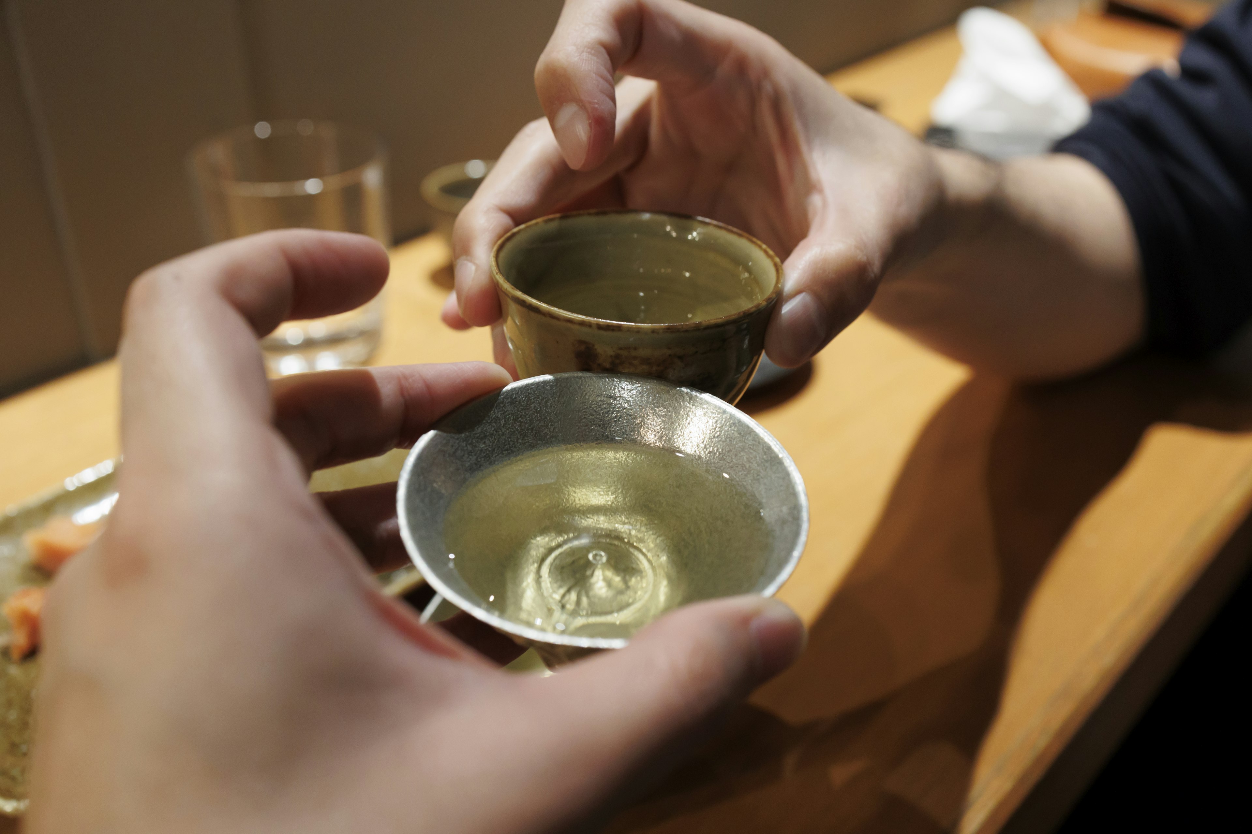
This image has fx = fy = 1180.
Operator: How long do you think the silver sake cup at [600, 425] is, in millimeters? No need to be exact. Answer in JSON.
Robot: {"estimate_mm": 82}
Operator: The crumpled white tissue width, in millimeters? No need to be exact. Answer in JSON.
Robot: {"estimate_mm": 71}
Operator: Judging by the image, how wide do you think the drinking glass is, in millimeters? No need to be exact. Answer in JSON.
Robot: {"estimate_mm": 84}
